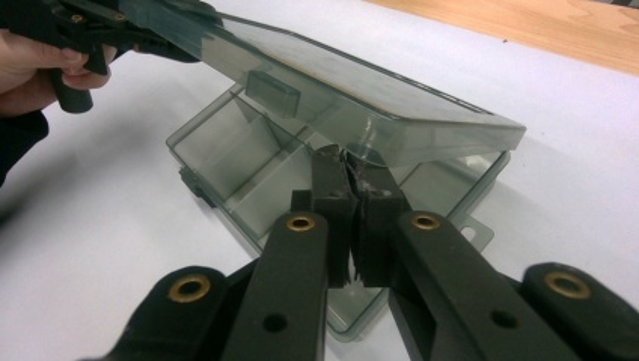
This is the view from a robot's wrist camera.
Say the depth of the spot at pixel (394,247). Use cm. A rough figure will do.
Roughly 8 centimeters.

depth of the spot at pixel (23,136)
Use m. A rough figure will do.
The camera is 0.29 meters from the spot at pixel (23,136).

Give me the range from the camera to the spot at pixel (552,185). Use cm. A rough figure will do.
Its depth is about 19 centimeters.

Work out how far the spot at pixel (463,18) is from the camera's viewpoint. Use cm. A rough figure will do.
I'd estimate 33 centimeters.

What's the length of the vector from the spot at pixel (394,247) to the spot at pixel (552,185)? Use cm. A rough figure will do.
They're about 17 centimeters apart.

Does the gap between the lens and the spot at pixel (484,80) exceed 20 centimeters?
Yes

